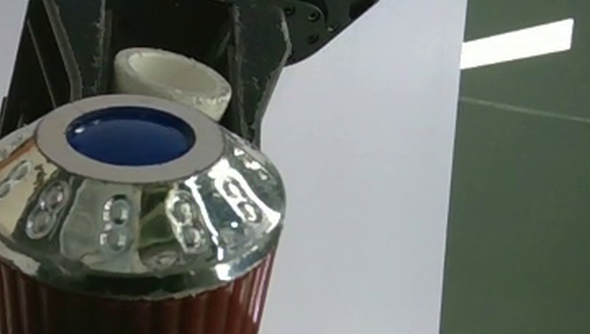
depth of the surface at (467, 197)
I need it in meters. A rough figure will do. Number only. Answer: 1.34
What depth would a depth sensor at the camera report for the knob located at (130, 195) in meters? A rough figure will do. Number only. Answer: 0.08
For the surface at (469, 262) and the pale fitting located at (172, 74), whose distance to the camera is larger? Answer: surface at (469, 262)
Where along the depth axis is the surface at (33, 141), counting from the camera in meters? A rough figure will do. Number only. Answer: 0.08
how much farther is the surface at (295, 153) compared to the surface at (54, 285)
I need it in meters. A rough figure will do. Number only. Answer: 0.85
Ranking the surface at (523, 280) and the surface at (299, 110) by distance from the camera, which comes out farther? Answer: surface at (523, 280)
